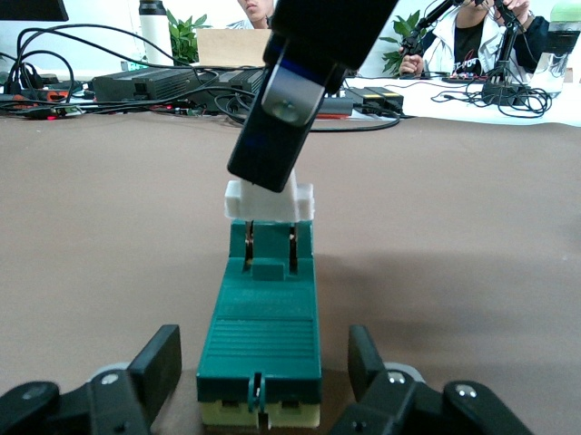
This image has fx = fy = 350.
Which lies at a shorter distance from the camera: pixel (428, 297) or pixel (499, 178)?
pixel (428, 297)

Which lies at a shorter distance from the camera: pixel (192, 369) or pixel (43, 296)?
pixel (192, 369)

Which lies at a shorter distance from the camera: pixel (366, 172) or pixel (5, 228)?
pixel (5, 228)

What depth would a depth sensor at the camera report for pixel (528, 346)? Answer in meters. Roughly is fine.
0.17

